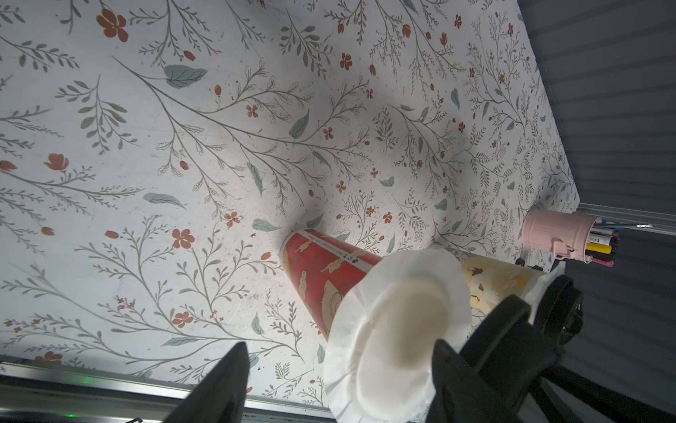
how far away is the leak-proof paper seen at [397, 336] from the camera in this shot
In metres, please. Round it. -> 0.14 m
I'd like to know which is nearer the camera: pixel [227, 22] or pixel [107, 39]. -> pixel [107, 39]
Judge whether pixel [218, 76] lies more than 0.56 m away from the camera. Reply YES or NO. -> NO
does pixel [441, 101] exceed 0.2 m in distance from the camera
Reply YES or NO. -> YES
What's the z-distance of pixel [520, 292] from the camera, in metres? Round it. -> 0.28 m
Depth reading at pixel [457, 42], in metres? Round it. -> 0.38 m
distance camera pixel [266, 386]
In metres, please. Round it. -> 0.31 m
